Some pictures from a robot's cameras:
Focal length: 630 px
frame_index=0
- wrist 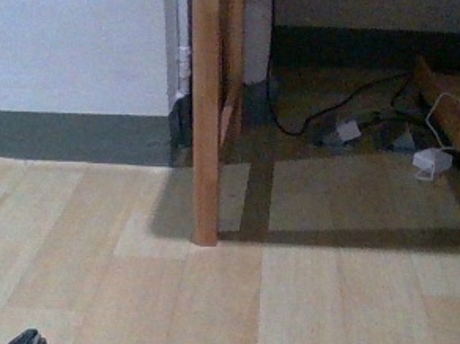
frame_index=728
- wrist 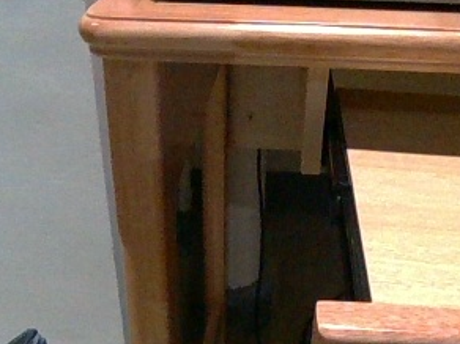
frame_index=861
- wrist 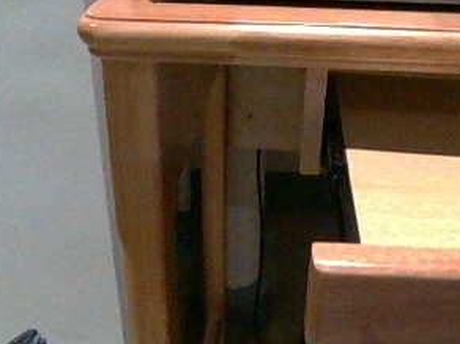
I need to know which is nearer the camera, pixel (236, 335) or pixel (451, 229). pixel (451, 229)
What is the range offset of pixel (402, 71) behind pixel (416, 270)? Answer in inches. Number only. 5.1
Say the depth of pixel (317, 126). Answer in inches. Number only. 16.0
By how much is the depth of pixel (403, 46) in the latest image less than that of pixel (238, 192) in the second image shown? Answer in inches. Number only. 25.9
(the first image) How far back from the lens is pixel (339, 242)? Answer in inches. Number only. 41.5
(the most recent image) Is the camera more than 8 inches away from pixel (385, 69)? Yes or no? Yes.
